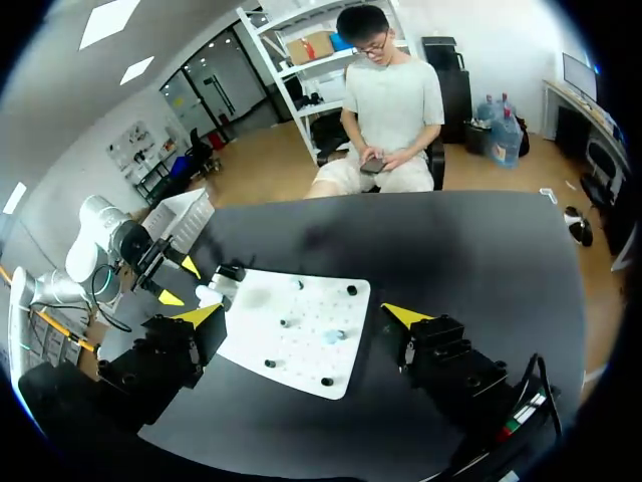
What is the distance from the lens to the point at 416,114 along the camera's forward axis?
2.117ft

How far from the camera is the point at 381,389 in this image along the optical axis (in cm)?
17.9

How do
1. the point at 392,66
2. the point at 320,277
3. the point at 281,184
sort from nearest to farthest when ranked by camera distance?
the point at 320,277, the point at 392,66, the point at 281,184

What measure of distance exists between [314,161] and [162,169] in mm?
3354

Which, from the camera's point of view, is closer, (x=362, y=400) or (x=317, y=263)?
(x=362, y=400)

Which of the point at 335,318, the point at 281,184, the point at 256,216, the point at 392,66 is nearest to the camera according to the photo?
the point at 335,318

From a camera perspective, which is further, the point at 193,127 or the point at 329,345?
the point at 193,127

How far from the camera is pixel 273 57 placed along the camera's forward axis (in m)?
1.527

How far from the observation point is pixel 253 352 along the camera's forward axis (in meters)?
0.260

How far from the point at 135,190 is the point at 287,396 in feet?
15.187

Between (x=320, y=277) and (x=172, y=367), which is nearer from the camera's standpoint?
(x=172, y=367)

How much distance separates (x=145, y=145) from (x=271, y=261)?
15.593 ft

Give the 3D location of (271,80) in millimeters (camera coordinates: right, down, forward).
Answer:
(-670, -2699, 2981)

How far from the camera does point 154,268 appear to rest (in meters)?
0.311

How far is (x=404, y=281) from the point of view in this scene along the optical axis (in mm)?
255

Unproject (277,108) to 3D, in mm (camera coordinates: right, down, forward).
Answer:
(-597, -2332, 3432)

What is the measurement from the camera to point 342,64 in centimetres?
140.3

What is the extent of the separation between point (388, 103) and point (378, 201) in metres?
0.543

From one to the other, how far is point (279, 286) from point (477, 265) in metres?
0.296

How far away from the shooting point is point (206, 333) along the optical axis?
0.078 metres

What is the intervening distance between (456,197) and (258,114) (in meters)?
4.244

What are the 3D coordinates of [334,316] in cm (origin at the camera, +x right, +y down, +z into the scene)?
(3.2, 10.5, 25.7)

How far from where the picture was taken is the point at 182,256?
0.331 meters
